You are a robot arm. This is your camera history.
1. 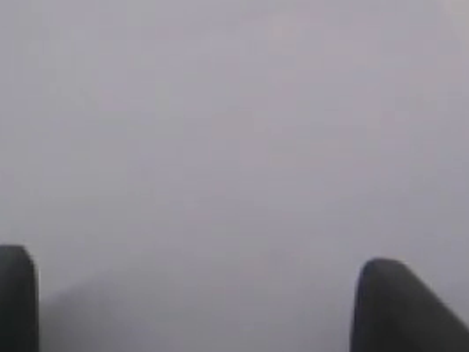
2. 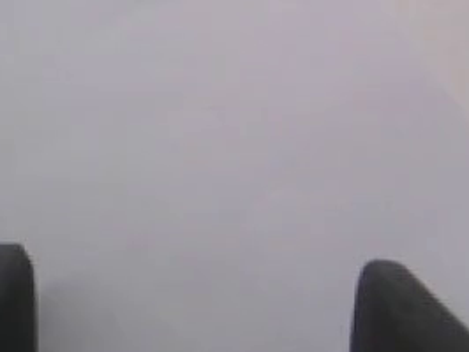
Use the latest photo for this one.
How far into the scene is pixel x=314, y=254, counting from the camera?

14.4 centimetres

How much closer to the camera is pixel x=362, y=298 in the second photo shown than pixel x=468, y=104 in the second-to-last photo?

2.8 centimetres

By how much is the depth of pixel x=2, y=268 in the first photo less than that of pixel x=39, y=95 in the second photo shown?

3.3 centimetres

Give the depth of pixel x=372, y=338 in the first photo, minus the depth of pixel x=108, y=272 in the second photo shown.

-2.7 centimetres

